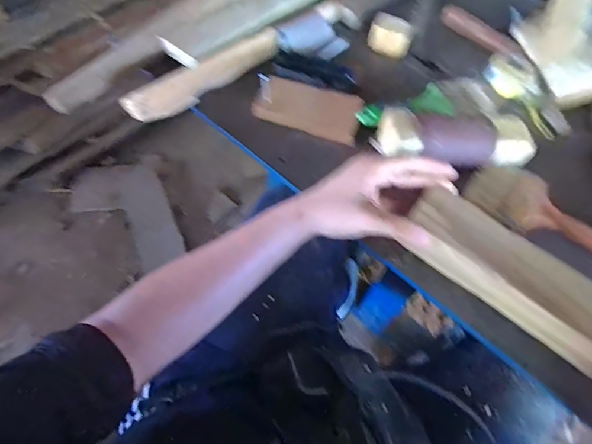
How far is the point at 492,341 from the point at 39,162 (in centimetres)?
134.0

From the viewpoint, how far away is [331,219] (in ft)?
1.283

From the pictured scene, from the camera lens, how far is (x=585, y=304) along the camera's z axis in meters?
0.372

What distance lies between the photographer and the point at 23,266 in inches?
45.13

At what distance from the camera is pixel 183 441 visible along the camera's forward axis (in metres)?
0.389

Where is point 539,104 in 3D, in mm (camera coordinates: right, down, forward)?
(346, -168, 568)

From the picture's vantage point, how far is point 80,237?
122.4 cm

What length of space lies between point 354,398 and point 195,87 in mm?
436

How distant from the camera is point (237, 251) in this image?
0.403 meters

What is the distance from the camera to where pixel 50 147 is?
1.206 m

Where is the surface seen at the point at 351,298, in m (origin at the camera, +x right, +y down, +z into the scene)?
(0.146, 0.205, 1.042)

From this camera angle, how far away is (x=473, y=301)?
41.8 centimetres

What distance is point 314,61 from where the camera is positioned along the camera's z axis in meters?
0.562

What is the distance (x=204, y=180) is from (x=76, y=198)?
439 millimetres

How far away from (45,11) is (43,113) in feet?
1.109

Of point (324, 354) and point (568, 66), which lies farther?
point (568, 66)

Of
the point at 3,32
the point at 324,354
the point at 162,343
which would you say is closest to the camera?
the point at 162,343

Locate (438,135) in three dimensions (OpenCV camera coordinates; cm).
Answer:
(16.4, -10.0, 45.4)

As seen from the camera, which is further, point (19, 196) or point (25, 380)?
point (19, 196)

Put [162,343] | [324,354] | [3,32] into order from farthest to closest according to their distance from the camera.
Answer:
[3,32] > [324,354] > [162,343]

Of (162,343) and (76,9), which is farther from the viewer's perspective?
(76,9)

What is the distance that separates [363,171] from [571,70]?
1.278ft

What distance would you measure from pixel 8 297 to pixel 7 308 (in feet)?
0.107
